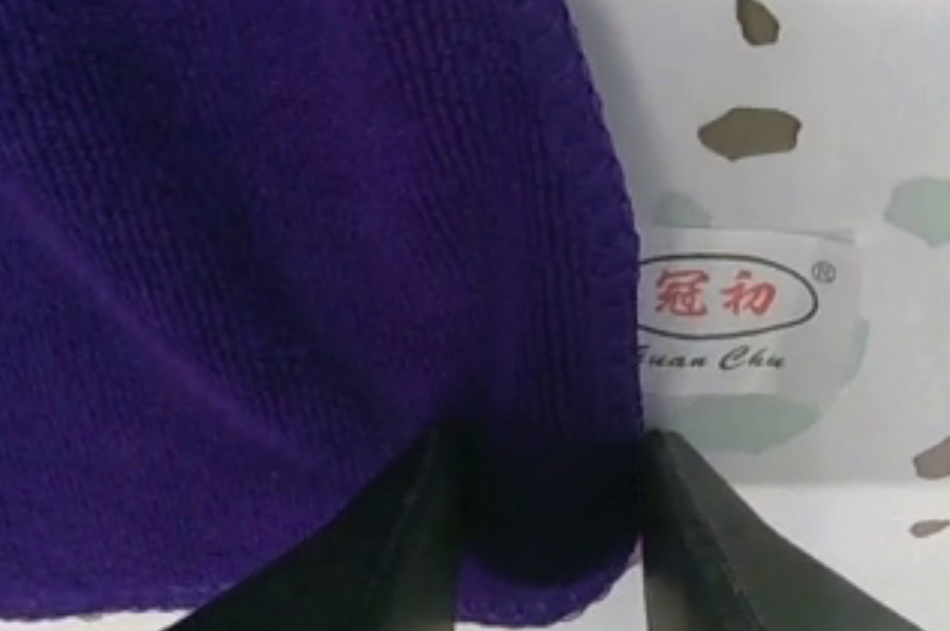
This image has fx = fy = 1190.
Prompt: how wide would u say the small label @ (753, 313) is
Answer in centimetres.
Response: 2.5 cm

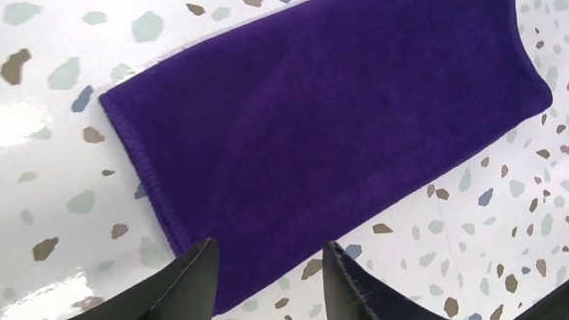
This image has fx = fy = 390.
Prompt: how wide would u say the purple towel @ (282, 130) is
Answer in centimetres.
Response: 15.0 cm

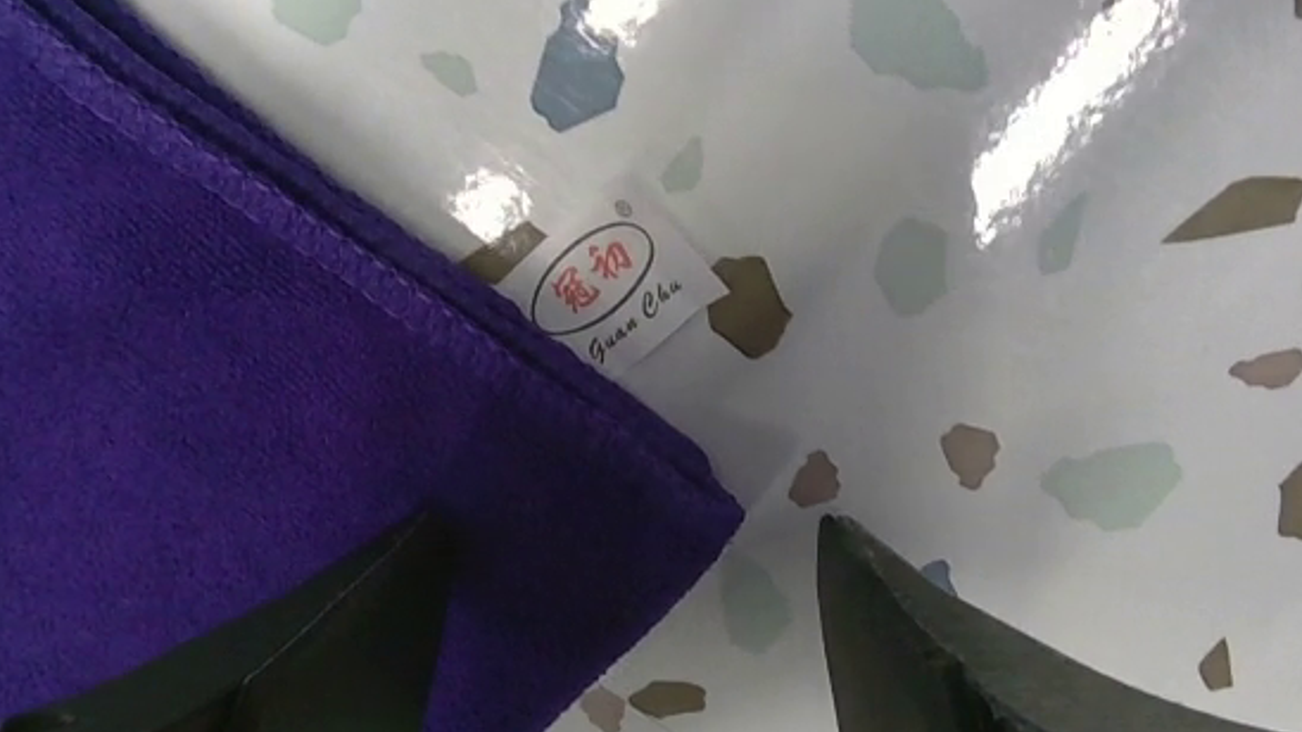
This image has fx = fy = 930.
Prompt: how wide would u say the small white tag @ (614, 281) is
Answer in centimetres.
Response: 2.6 cm

